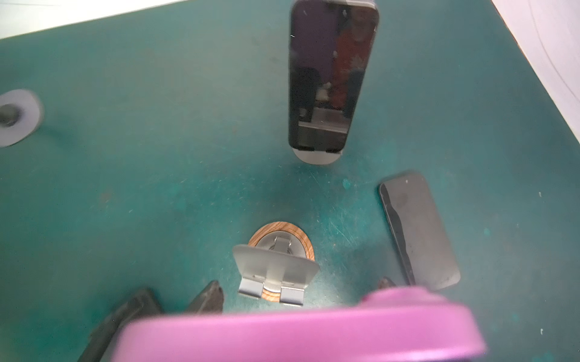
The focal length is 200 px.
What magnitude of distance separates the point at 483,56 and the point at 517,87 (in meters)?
0.073

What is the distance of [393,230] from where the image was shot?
0.286 m

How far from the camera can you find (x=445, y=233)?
28.7cm

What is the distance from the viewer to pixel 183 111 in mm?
329

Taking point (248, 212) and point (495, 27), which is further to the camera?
point (495, 27)

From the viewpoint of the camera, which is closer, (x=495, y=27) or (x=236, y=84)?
(x=236, y=84)

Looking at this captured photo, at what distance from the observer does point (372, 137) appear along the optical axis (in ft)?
1.049

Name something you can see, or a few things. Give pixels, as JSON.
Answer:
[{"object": "pink phone", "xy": [298, 335]}]

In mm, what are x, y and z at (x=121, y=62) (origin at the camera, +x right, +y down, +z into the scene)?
(-302, -180, 346)

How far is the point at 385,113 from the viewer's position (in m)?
0.329

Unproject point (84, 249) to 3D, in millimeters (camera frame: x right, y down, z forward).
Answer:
(-300, 96, 284)

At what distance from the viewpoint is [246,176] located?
30.6cm

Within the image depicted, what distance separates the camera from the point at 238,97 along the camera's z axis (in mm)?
333

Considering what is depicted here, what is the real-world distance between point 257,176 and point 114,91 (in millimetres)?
277

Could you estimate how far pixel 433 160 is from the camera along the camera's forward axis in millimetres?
313

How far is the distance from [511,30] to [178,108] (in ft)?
1.962

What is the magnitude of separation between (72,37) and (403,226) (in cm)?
62.1

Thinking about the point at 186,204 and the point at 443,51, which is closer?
the point at 186,204
